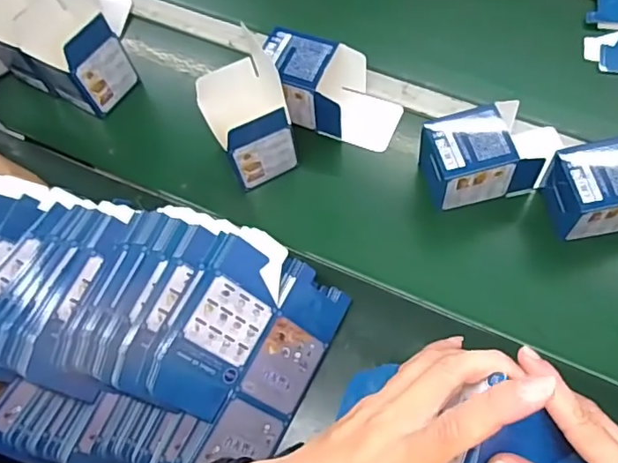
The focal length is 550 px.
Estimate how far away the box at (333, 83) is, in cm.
72.7
